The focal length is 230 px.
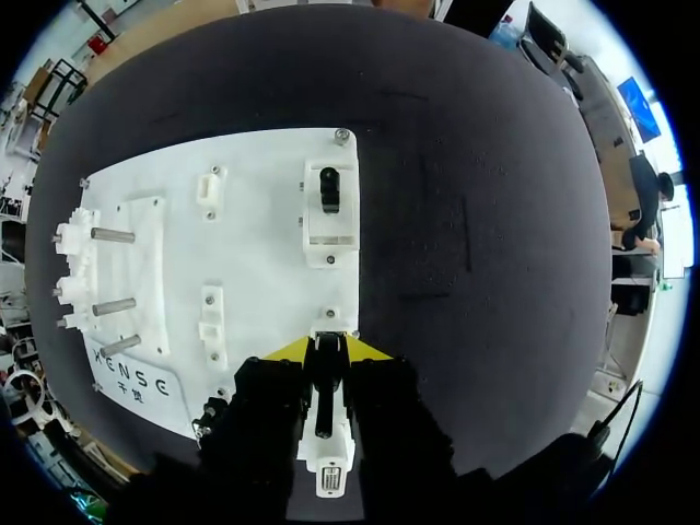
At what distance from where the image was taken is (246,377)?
2.56 inches

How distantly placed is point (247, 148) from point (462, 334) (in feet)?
0.68

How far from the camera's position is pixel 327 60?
0.15m

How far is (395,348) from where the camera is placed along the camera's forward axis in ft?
0.49

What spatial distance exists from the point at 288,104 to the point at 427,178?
0.12 metres

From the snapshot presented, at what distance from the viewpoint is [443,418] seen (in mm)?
150

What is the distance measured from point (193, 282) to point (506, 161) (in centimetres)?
27.7

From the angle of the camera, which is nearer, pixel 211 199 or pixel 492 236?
pixel 211 199

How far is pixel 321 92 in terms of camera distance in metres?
0.15

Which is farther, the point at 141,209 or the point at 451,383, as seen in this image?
the point at 451,383

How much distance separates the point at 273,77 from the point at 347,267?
0.17 meters

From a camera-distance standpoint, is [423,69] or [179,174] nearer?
[179,174]

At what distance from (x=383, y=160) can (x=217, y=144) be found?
0.12m

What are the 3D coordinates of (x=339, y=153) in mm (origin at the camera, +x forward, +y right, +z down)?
(141, 2, -67)

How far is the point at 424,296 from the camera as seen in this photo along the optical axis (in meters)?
0.15

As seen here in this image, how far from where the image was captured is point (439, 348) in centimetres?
15.1

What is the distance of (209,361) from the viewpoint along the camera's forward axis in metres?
0.13

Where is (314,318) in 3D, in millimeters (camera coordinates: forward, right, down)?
(138, -14, 39)

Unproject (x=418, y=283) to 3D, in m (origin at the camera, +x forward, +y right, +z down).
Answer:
(0.152, 0.056, 0.019)

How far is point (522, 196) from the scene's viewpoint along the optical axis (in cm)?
15.9

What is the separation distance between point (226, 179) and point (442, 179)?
154 mm
